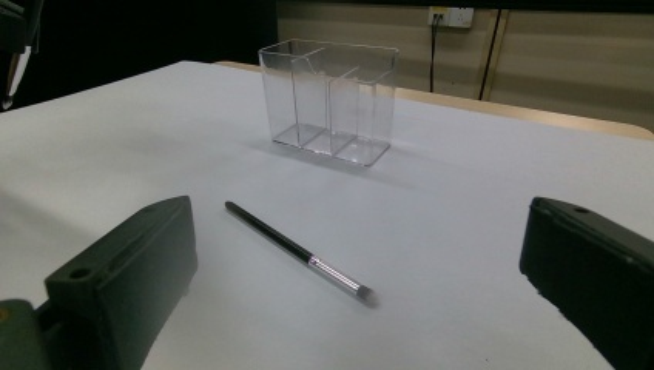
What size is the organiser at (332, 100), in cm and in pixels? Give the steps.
Actual span ~ 13.2 cm
Opposite edges: (266, 97), (394, 108)
Span in the image = sqrt((394 - 266)**2 + (108 - 97)**2) = 128 px
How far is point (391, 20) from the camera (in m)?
1.447
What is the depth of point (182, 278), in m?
0.079
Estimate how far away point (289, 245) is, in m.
0.239
